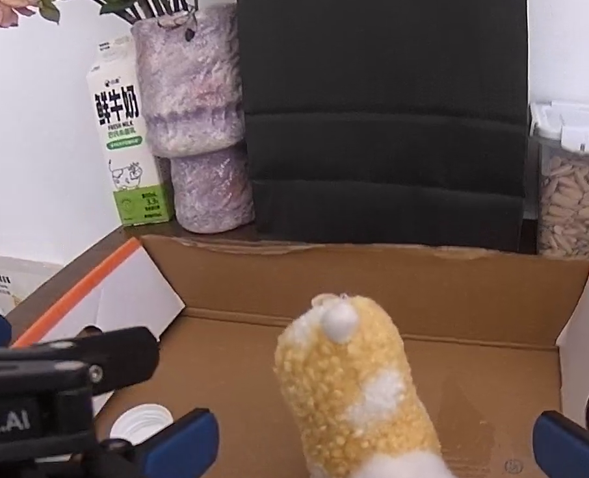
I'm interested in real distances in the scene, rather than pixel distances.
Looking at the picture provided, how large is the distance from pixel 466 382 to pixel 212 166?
34.2cm

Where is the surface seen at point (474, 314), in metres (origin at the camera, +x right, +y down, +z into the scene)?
(0.115, 0.048, 0.292)

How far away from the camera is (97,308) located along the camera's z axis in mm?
316

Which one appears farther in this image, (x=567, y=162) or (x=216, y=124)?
(x=216, y=124)

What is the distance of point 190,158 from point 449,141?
265mm

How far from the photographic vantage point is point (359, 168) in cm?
42.1

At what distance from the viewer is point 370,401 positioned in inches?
6.75

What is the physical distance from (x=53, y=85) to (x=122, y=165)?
29.2 cm

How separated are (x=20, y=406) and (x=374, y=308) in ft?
0.431

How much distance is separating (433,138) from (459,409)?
220 millimetres

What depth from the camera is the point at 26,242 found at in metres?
0.947

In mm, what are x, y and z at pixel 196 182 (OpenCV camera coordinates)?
(-106, -62, 512)

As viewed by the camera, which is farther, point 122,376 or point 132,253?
point 132,253

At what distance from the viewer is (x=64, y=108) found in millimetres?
715

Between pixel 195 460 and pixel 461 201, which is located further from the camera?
pixel 461 201

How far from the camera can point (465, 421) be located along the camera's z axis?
0.247m

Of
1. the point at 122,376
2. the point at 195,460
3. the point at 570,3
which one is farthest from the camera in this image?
the point at 570,3

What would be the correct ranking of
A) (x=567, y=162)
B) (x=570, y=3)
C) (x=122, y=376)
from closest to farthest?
(x=122, y=376), (x=567, y=162), (x=570, y=3)

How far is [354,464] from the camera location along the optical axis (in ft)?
0.566

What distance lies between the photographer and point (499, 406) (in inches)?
9.85

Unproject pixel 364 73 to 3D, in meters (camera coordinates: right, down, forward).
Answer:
(0.053, -0.139, 0.383)

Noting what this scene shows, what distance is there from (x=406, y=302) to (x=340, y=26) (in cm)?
23.3

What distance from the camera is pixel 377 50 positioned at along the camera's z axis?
370 mm
